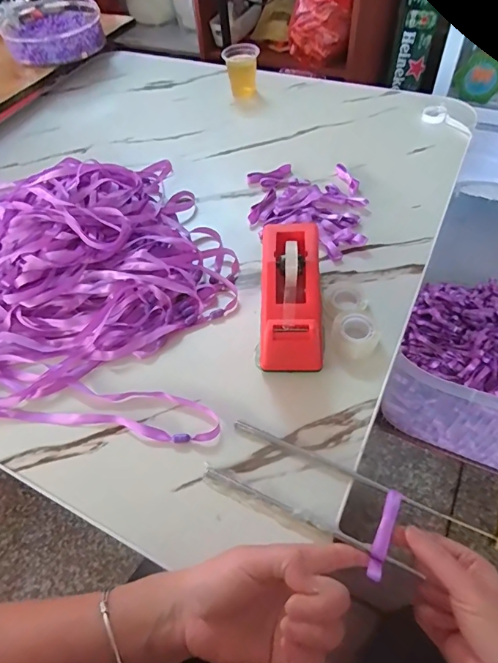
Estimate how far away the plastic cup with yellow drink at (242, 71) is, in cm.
73.0
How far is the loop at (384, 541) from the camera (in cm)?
31.5
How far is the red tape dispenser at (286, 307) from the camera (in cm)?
42.3
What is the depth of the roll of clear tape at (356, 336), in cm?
41.7
